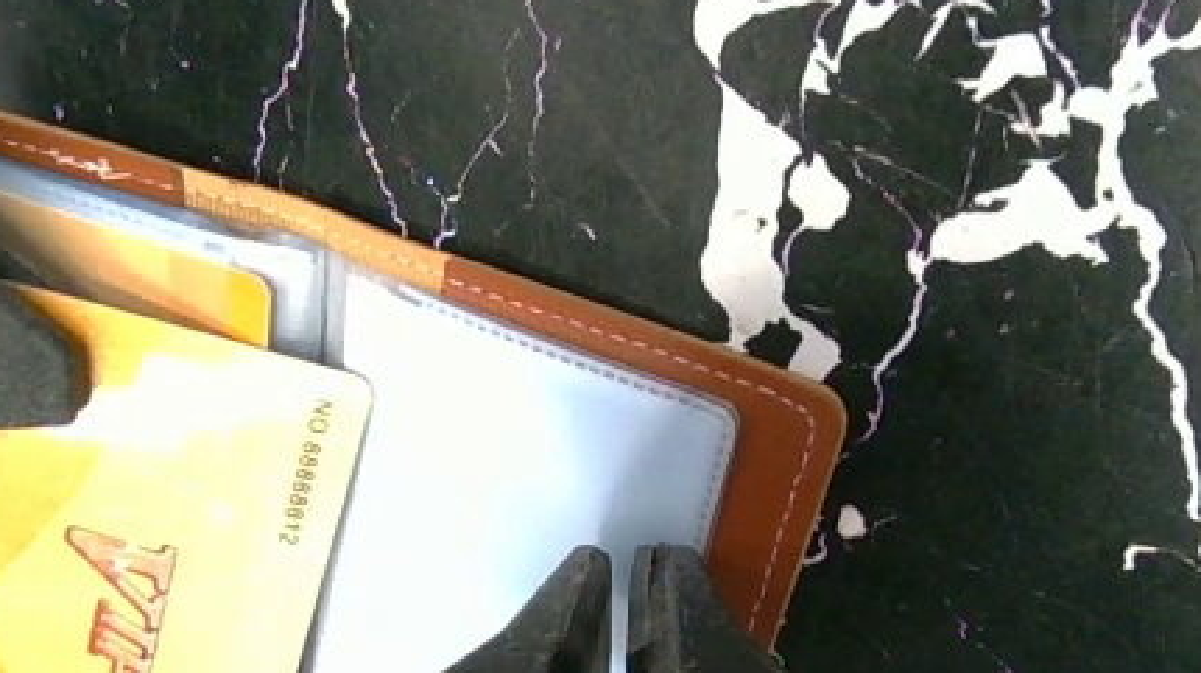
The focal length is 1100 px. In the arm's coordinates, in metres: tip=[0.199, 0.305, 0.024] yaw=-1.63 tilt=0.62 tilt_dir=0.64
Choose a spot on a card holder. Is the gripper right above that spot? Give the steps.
Card holder: at (786, 417)
Where the gripper would land: (632, 552)
Error right in the image ≈ 0.020 m
Error up in the image ≈ 0.022 m
Image right, in the arm's axes = (cos(yaw), sin(yaw)) = (cos(-1.63), sin(-1.63)) = (-0.059, -0.998)
Image up, in the arm's axes = (-sin(yaw), cos(yaw)) = (0.998, -0.059)
Move = error right × image right + error up × image up = 0.020 × (-0.059, -0.998) + 0.022 × (0.998, -0.059) = (0.021, -0.021) m
Goal = tip + move = (0.199, 0.305) + (0.021, -0.021) = (0.220, 0.284) m
Distance to move = √(0.021² + (-0.021)²) = 0.030 m
Lined up (within 0.02 m)? 0.030 ≥ 0.02, so no
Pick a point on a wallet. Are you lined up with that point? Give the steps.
Wallet: at (546, 423)
Where the gripper would land: (632, 552)
Error right in the image ≈ -0.014 m
Error up in the image ≈ 0.017 m
Image right, in the arm's axes = (cos(yaw), sin(yaw)) = (cos(-1.63), sin(-1.63)) = (-0.059, -0.998)
Image up, in the arm's axes = (-sin(yaw), cos(yaw)) = (0.998, -0.059)
Move = error right × image right + error up × image up = -0.014 × (-0.059, -0.998) + 0.017 × (0.998, -0.059) = (0.018, 0.013) m
Goal = tip + move = (0.199, 0.305) + (0.018, 0.013) = (0.217, 0.318) m
Distance to move = √(0.018² + 0.013²) = 0.022 m
Lined up (within 0.02 m)? 0.022 ≥ 0.02, so no
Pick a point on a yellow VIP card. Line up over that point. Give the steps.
Yellow VIP card: at (129, 568)
Where the gripper would land: (632, 552)
Error right in the image ≈ -0.077 m
Error up in the image ≈ -0.011 m
Image right, in the arm's axes = (cos(yaw), sin(yaw)) = (cos(-1.63), sin(-1.63)) = (-0.059, -0.998)
Image up, in the arm's axes = (-sin(yaw), cos(yaw)) = (0.998, -0.059)
Move = error right × image right + error up × image up = -0.077 × (-0.059, -0.998) + (-0.011) × (0.998, -0.059) = (-0.006, 0.077) m
Goal = tip + move = (0.199, 0.305) + (-0.006, 0.077) = (0.193, 0.382) m
Distance to move = √((-0.006)² + 0.077²) = 0.077 m
Already lined up (within 0.02 m)? 0.077 ≥ 0.02, so no
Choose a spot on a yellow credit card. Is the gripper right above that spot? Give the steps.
Yellow credit card: at (93, 261)
Where the gripper would land: (632, 552)
Error right in the image ≈ -0.080 m
Error up in the image ≈ 0.035 m
Image right, in the arm's axes = (cos(yaw), sin(yaw)) = (cos(-1.63), sin(-1.63)) = (-0.059, -0.998)
Image up, in the arm's axes = (-sin(yaw), cos(yaw)) = (0.998, -0.059)
Move = error right × image right + error up × image up = -0.080 × (-0.059, -0.998) + 0.035 × (0.998, -0.059) = (0.040, 0.078) m
Goal = tip + move = (0.199, 0.305) + (0.040, 0.078) = (0.239, 0.383) m
Distance to move = √(0.040² + 0.078²) = 0.088 m
Lined up (within 0.02 m)? 0.088 ≥ 0.02, so no
